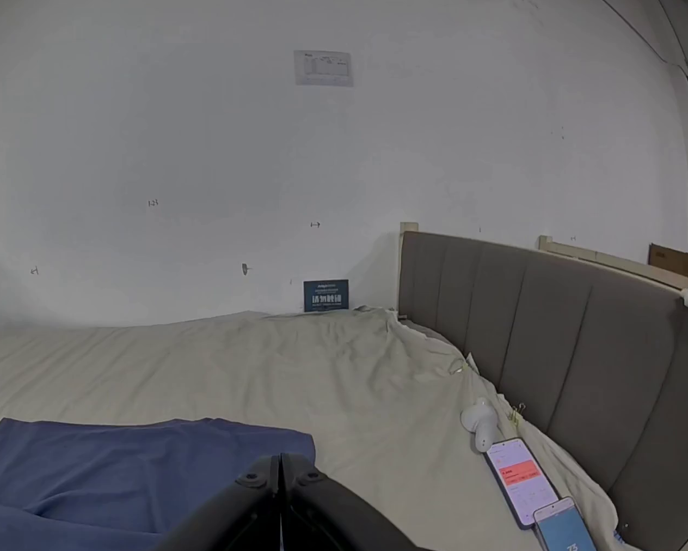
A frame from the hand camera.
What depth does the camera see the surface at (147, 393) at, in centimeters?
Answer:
That's 53.4 centimeters.
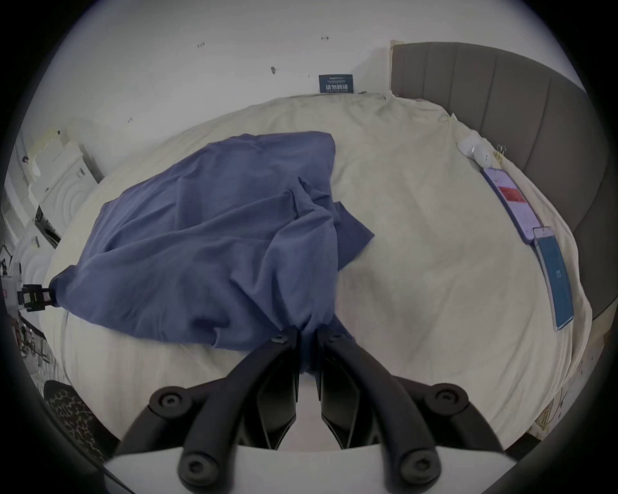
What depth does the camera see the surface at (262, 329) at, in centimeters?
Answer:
That's 13.4 centimeters.
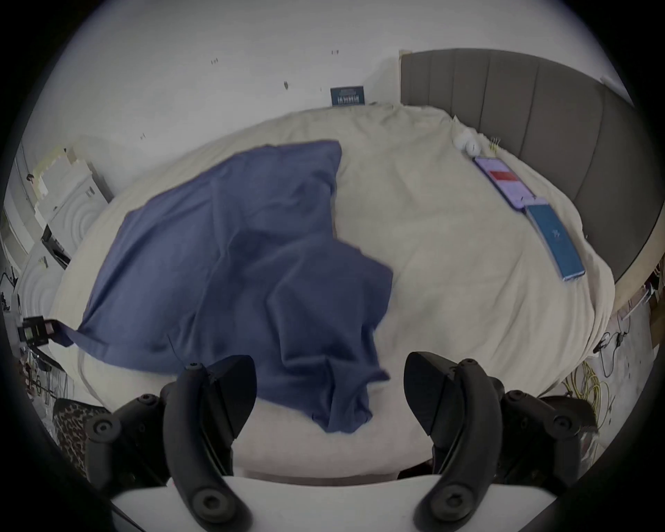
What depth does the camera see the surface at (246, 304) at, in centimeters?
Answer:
That's 17.6 centimeters.
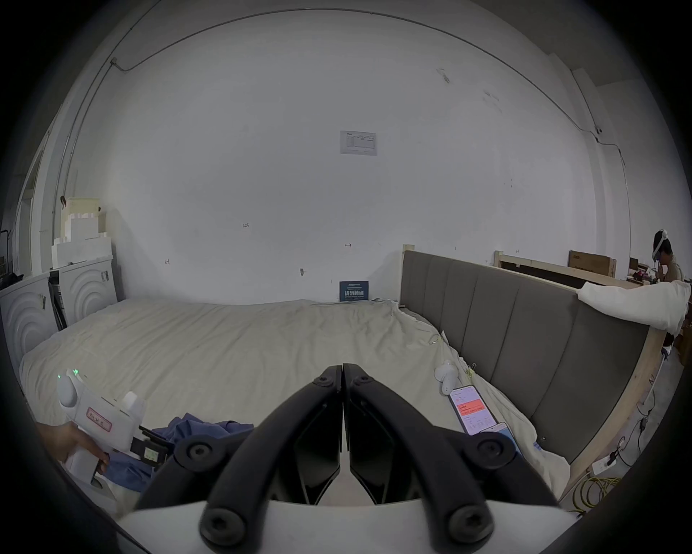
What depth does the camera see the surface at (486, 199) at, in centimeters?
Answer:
That's 122.4 centimeters.
